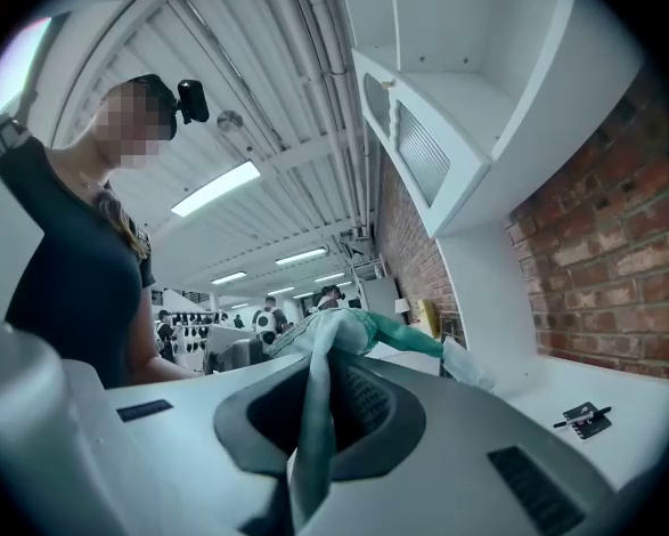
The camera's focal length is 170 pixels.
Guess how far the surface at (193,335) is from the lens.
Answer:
360.3 centimeters
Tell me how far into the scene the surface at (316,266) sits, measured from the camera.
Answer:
433.4 centimeters
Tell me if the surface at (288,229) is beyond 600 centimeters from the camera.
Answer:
No
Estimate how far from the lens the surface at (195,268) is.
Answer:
372.8 centimeters
